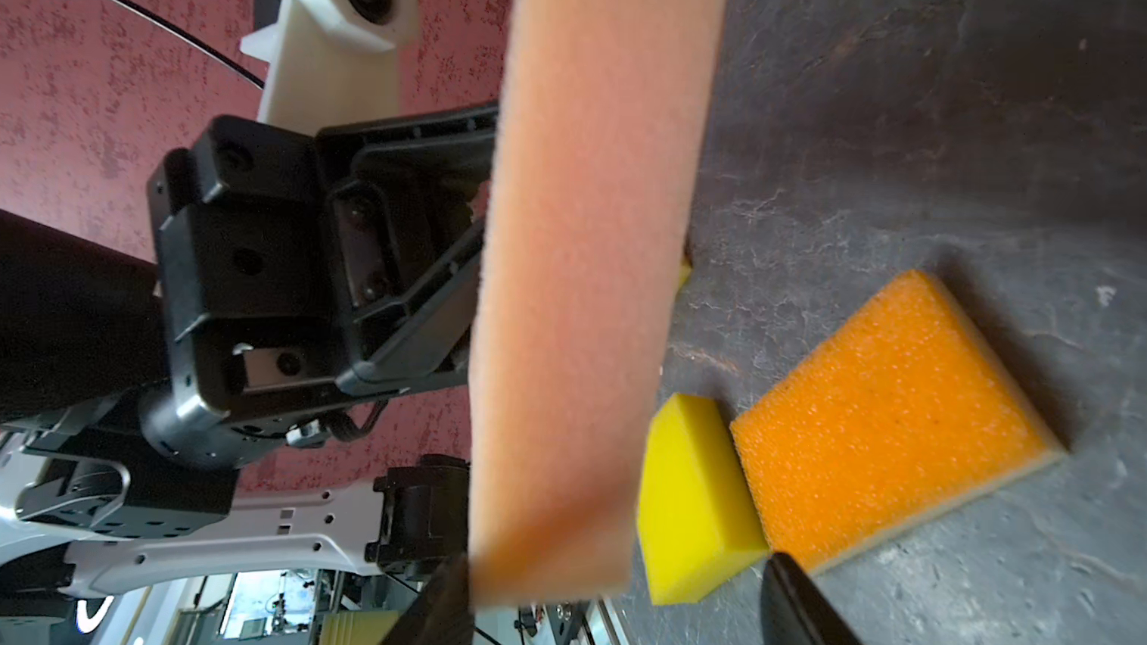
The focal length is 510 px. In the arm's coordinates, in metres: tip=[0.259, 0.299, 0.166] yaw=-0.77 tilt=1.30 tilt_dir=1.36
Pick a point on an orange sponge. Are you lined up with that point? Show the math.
Orange sponge: at (898, 426)
Where the gripper would land if lowered vertically: (1039, 581)
Gap right in the picture ≈ -0.018 m
Gap up in the picture ≈ 0.047 m
Picture right, in the arm's axes = (cos(yaw), sin(yaw)) = (cos(-0.77), sin(-0.77)) = (0.718, -0.696)
Picture up, in the arm's axes = (-sin(yaw), cos(yaw)) = (0.696, 0.718)
Move = gap right × picture right + gap up × picture up = -0.018 × (0.718, -0.696) + 0.047 × (0.696, 0.718) = (0.020, 0.046) m
New position = tip + move = (0.259, 0.299) + (0.020, 0.046) = (0.279, 0.345) m
Distance to move = √(0.020² + 0.046²) = 0.050 m
Lined up (within 0.02 m)? 0.050 ≥ 0.02, so no
